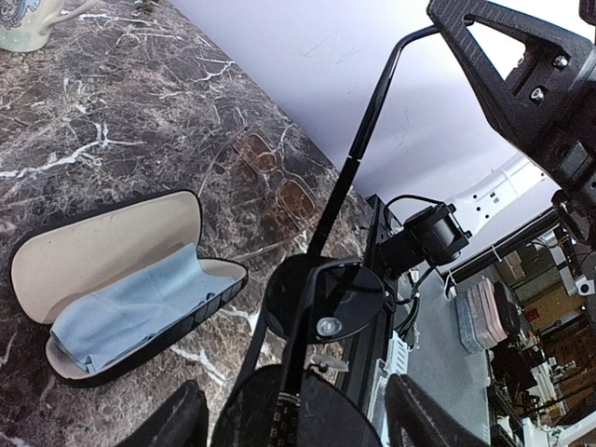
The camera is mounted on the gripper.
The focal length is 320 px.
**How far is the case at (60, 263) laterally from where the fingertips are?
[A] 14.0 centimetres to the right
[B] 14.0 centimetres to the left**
[B] 14.0 centimetres to the left

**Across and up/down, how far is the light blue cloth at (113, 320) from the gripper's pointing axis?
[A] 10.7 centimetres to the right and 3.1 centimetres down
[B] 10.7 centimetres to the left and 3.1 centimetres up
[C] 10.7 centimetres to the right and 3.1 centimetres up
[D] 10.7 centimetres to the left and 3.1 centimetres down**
[D] 10.7 centimetres to the left and 3.1 centimetres down

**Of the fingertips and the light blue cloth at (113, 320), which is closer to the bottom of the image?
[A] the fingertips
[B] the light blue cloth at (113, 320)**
[A] the fingertips

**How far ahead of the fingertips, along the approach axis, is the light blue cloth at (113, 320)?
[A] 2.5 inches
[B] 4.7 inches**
[A] 2.5 inches

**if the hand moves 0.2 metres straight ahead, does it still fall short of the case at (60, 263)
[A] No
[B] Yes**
[A] No

